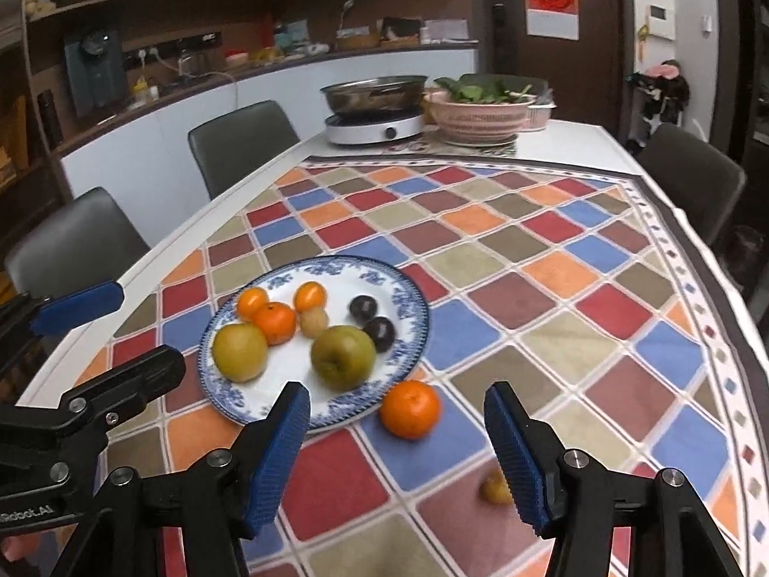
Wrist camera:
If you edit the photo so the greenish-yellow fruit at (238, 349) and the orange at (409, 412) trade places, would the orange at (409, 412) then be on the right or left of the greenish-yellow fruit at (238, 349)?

left

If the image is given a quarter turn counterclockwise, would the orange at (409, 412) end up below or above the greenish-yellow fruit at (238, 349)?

above

